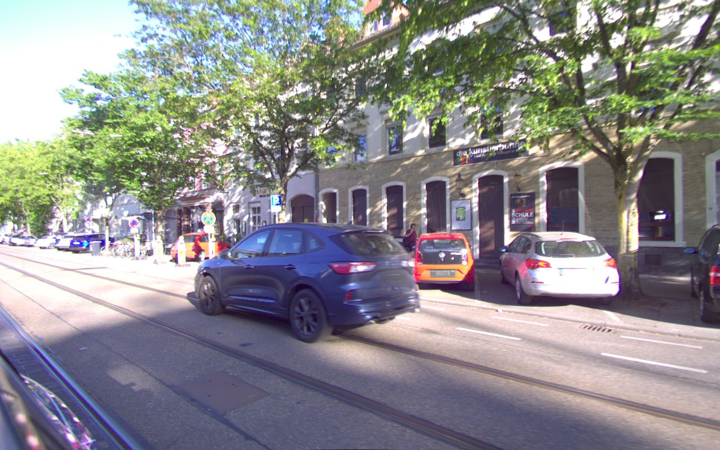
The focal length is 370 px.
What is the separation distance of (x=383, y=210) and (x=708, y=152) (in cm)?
1148

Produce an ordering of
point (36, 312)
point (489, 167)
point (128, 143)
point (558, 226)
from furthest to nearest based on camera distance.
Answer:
point (128, 143), point (489, 167), point (558, 226), point (36, 312)

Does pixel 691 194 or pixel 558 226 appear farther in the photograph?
pixel 558 226

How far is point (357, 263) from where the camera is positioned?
4532 mm

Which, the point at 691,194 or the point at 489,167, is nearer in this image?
the point at 691,194

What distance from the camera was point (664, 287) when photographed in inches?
394

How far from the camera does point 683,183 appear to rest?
10892 millimetres

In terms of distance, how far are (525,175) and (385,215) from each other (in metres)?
6.60

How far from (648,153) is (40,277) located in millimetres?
19972

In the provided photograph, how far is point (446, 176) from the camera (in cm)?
1582

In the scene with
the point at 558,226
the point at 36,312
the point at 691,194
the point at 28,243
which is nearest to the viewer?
the point at 36,312

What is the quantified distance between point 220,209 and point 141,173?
21.6 ft

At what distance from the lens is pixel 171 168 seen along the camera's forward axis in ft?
89.1

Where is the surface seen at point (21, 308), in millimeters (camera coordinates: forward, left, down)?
(8003, 7120, 1770)

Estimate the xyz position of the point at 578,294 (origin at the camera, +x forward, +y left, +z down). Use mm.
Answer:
(6905, -4140, 1270)

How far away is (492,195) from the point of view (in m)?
14.7

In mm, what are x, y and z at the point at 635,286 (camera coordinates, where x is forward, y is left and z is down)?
(7808, -5873, 1275)

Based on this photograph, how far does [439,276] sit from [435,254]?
1.04ft

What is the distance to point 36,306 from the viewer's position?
8.26m

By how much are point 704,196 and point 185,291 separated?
48.9 ft

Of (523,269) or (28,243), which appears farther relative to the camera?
(28,243)

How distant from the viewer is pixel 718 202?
10.4 m

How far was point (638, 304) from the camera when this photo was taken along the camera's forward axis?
7619 mm
